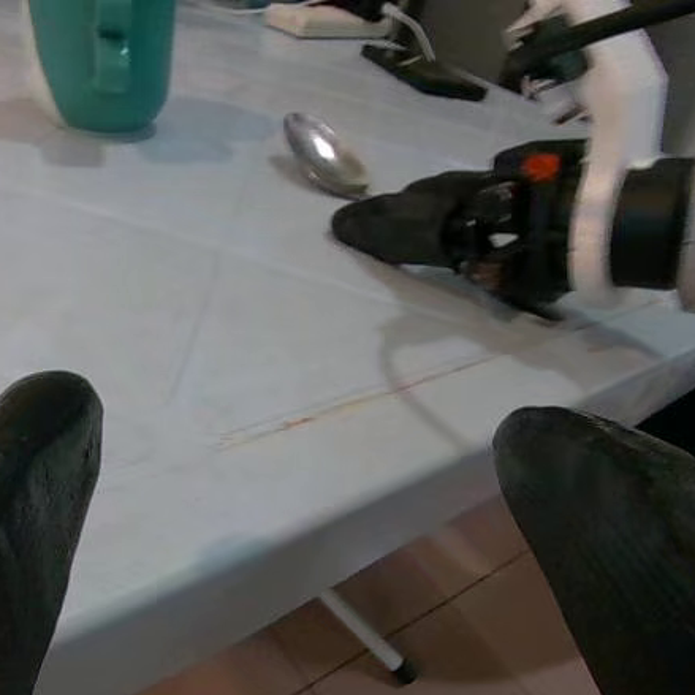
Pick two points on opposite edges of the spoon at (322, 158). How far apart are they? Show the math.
True span ≈ 2.6 cm
Endpoints: (304, 173), (341, 143)
Span in the image = sqrt((341 - 304)^2 + (173 - 143)^2) = 48 px
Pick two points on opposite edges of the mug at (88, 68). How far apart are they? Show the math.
True span ≈ 6.9 cm
Endpoints: (34, 68), (170, 68)
Span in the image = 170 - 34 = 136 px
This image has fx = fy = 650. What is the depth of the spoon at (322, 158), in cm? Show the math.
Depth = focal length * true span / span in the image = 650 * 2.6 / 48 = 35.2 cm
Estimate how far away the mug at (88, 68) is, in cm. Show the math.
Depth = focal length * true span / span in the image = 650 * 6.9 / 136 = 33.0 cm
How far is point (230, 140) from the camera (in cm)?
38.5
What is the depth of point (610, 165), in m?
0.228
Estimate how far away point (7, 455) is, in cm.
7.1
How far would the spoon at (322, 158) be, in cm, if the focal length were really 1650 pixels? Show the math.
Depth = focal length * true span / span in the image = 1650 * 2.6 / 48 = 89.4 cm
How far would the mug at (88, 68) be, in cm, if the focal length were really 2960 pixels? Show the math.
Depth = focal length * true span / span in the image = 2960 * 6.9 / 136 = 150.2 cm
